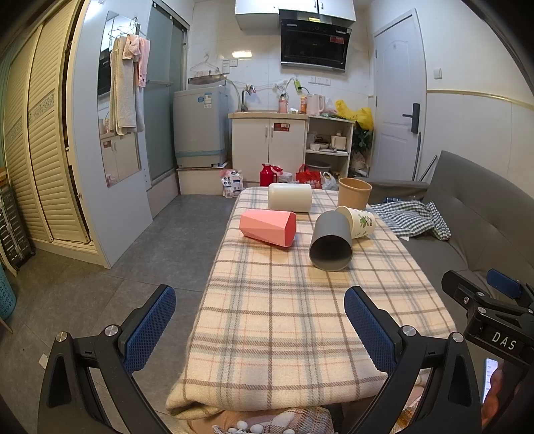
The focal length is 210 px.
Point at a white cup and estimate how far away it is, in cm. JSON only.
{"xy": [289, 197], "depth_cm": 47.1}
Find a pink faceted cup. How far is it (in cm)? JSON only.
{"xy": [268, 228], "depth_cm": 35.4}
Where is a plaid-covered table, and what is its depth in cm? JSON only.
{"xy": [284, 317], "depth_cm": 24.3}
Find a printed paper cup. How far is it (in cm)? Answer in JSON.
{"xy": [358, 221], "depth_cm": 36.3}
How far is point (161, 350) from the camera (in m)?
0.619
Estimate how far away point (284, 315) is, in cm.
24.7
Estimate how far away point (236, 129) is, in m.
1.771
